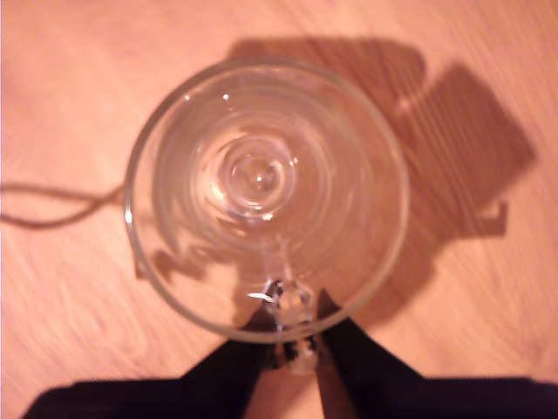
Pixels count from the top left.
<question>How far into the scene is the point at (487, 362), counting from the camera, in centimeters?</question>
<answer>around 23 cm</answer>
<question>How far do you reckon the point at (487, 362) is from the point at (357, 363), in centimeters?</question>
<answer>around 18 cm</answer>
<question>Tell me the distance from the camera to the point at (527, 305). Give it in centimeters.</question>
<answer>around 23 cm</answer>
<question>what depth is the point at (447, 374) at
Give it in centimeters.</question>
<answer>around 23 cm</answer>
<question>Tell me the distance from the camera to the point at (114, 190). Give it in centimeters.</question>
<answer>around 19 cm</answer>
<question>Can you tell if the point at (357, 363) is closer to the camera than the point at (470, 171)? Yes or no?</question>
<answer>yes</answer>
